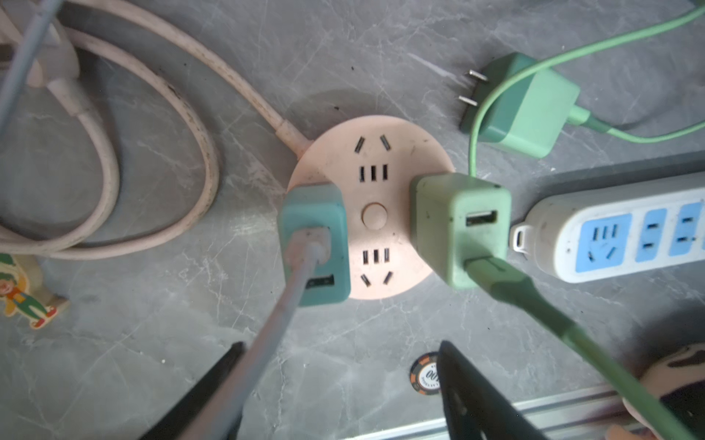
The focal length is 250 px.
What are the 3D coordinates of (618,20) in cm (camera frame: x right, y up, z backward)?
(16.7, 11.0, -15.0)

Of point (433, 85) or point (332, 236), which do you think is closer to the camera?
point (332, 236)

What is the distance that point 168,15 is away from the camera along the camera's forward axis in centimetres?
13.0

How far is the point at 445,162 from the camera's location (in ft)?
0.437

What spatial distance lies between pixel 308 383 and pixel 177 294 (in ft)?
0.396

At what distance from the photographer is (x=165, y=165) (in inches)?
5.86

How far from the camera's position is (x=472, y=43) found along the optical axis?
146 mm

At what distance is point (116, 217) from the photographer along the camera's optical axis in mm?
155

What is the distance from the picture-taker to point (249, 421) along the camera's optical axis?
0.208 m

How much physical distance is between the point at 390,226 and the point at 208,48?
13.6 cm

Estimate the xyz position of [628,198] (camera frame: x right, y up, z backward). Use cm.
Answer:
(17.7, 1.0, -15.3)

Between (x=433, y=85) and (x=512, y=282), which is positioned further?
(x=433, y=85)

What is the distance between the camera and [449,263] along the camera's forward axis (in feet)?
0.325

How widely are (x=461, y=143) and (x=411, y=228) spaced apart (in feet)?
0.224

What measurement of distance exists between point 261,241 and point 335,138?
0.276 feet

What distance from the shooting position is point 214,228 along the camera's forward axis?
162mm

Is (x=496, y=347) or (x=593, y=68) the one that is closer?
(x=593, y=68)
